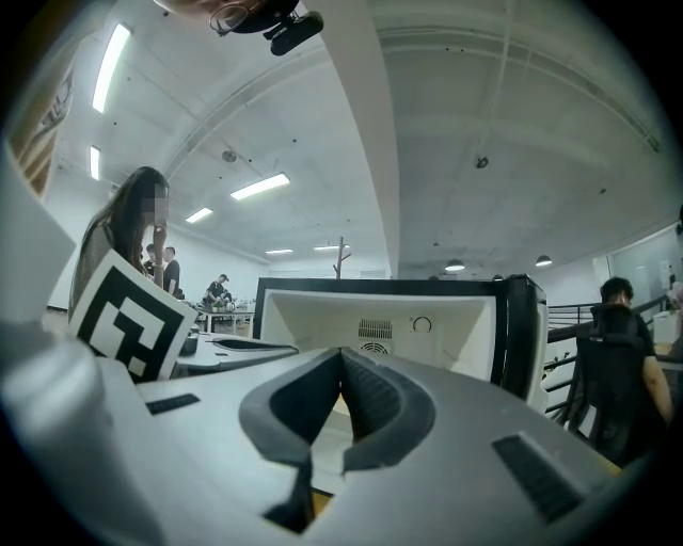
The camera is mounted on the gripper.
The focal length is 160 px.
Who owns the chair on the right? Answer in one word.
Unknown
Checking: how far is the point at <234, 202> from my camera right now?
361 centimeters, roughly.
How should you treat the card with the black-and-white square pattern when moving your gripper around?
Avoid bumping, bending or covering it, so its pattern stays flat and visible.
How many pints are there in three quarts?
Six pints
Tell me how far it is between the point at <348, 289> and the point at <424, 177>.
~324 centimeters
How far are the point at <234, 202> and the fridge at <448, 320> from each other?
About 488 centimeters apart.
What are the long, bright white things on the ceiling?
Ceiling light fixtures
